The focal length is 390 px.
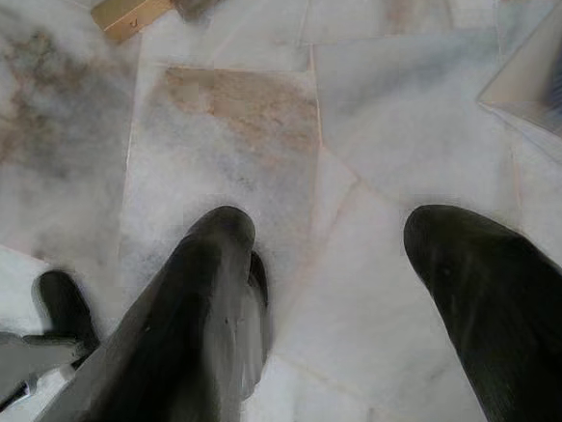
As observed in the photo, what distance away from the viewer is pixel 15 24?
0.69 metres

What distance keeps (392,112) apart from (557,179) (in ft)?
1.02

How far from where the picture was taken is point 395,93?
684 mm

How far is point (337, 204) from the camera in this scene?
26.65 inches

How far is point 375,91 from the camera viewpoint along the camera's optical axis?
0.68 meters

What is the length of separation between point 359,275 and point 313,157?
219 millimetres

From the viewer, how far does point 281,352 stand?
0.68 m

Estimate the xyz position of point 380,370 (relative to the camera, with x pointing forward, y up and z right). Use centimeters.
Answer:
(67.7, -27.6, 17.3)

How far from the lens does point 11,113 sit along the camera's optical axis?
2.243 feet

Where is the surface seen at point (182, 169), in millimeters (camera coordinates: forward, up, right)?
(680, 72, -172)

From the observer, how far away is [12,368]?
0.41m

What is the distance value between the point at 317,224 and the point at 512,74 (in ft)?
1.42

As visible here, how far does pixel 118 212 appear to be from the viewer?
26.76 inches

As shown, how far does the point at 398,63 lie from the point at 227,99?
0.31 meters

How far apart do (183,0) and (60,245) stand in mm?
475

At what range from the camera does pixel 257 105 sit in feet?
2.24

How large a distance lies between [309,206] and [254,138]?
0.504 ft

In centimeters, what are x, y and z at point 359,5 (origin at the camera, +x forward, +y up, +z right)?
(68.9, 36.7, 14.0)
